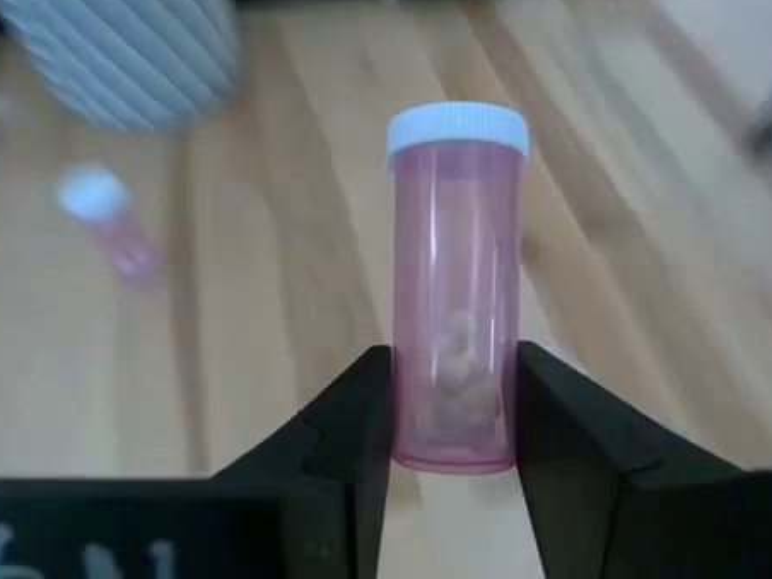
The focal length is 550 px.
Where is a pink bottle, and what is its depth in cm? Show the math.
Pixel: (460, 142)
Edges: (458, 103), (458, 472)
Size in the image = 472 − 103 = 369 px
Real size ≈ 6.2 cm
Distance from the camera = focal length × real size ÷ size in the image = 550 × 6.2 ÷ 369 = 9.2 cm
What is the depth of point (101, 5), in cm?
29.4
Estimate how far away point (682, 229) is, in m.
0.33
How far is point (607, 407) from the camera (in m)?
0.08
